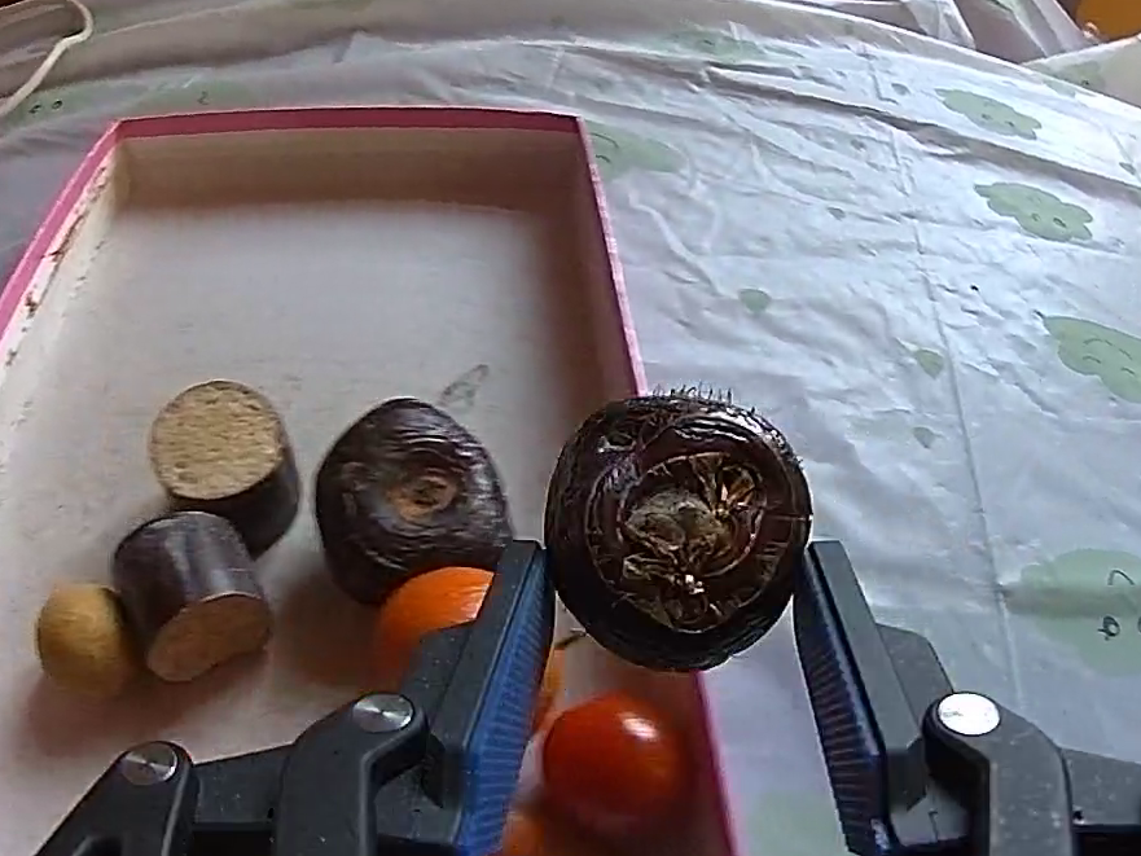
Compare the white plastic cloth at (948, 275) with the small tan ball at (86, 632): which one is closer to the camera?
The small tan ball
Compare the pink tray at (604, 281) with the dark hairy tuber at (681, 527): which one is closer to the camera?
The dark hairy tuber
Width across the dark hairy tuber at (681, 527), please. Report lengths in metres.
0.038 m
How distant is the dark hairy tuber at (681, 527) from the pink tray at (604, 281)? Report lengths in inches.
5.3 in
